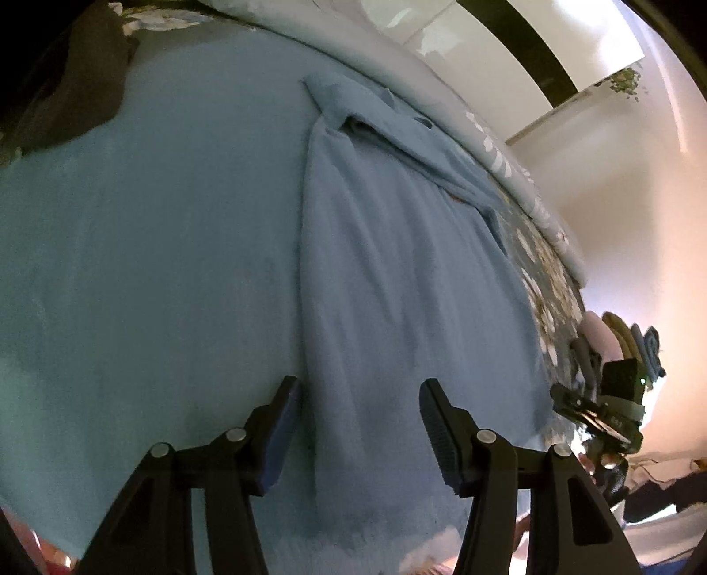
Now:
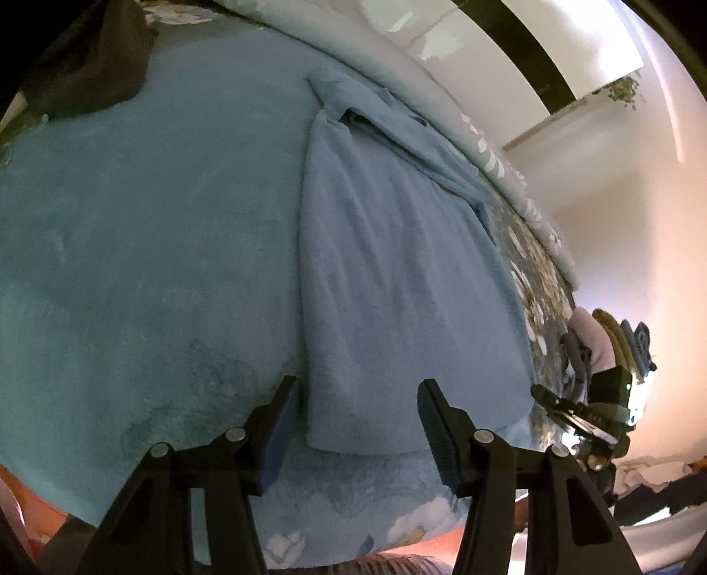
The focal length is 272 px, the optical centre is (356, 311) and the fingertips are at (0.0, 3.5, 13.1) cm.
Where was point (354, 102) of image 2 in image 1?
[356, 108]
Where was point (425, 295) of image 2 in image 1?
[434, 312]
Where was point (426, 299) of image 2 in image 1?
[434, 316]
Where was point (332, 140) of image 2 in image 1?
[333, 153]
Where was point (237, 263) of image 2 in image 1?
[233, 298]
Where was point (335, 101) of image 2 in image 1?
[334, 107]
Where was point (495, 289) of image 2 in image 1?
[506, 301]
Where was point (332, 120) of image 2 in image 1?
[331, 130]
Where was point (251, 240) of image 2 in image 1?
[247, 269]
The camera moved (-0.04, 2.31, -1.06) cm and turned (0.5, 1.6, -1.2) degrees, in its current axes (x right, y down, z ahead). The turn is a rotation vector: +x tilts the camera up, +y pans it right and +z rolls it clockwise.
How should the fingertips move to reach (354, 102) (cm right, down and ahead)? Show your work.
Match in image 1: (356, 108)
Lens distortion: too large to triangulate
Depth by eye ~ 21.9 cm
Right of the camera ~ -0.2 cm
Down from the camera ~ -21.4 cm
From the fingertips = (right, down, depth) - fingertips = (-0.2, -21.4, 21.9) - (0.0, 3.5, 13.1) = (-0.2, -24.9, 8.8) cm
Between the fingers? no
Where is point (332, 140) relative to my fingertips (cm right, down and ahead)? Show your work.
Match in image 1: (333, 153)
Lens distortion: too large to triangulate
Depth by eye ~ 20.7 cm
Right of the camera ~ -2.1 cm
Down from the camera ~ -15.2 cm
From the fingertips = (right, down, depth) - fingertips = (-2.1, -15.2, 20.7) - (0.0, 3.5, 13.1) = (-2.1, -18.7, 7.6) cm
Between the fingers? no
